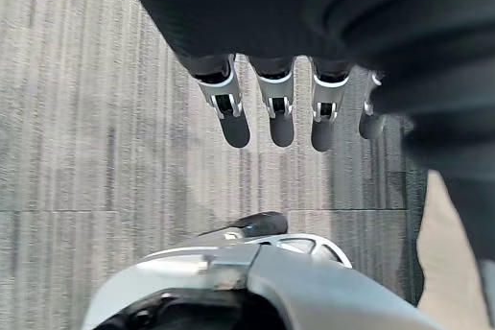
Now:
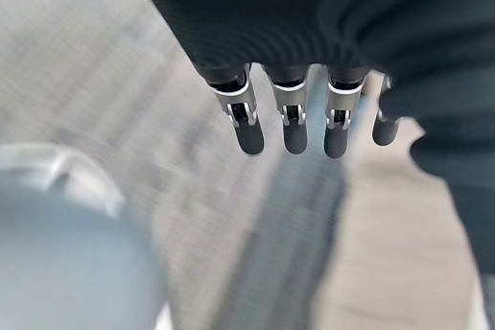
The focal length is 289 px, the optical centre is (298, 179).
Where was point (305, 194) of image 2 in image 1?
hidden
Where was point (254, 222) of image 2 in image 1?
hidden
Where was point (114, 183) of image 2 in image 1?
hidden
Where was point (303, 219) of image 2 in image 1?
hidden
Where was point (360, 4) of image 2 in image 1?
on the gripper
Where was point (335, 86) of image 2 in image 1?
moved
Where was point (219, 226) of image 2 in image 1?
hidden
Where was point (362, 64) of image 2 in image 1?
on the gripper
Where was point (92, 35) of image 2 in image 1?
out of view
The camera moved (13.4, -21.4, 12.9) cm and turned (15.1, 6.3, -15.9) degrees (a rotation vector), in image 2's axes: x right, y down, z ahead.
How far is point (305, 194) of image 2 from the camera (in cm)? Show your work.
In image 1: hidden, so can't triangulate
Depth ≈ 73.3 cm
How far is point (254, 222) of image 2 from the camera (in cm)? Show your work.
In image 1: hidden, so can't triangulate
Depth ≈ 65.1 cm
